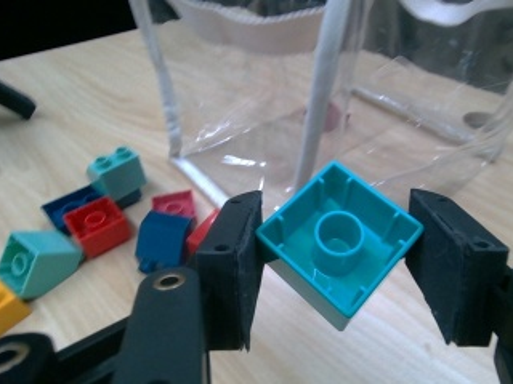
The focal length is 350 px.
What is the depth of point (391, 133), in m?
0.380
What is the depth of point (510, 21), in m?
0.269
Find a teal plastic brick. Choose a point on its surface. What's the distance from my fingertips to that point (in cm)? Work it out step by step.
Where the fingertips would meet: pixel (334, 212), depth ≈ 11.2 cm
Teal plastic brick: pixel (42, 256), depth ≈ 21.2 cm
Forward = object depth - fingertip depth = 21.2 - 11.2 = 10.0 cm
Right of the fingertips ≈ -17.1 cm
Down from the fingertips ≈ 3.3 cm
Total distance = √(forward² + right² + down²) = √(10.0² + (-17.1)² + 3.3²) = 20.1 cm
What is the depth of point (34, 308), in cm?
21.6
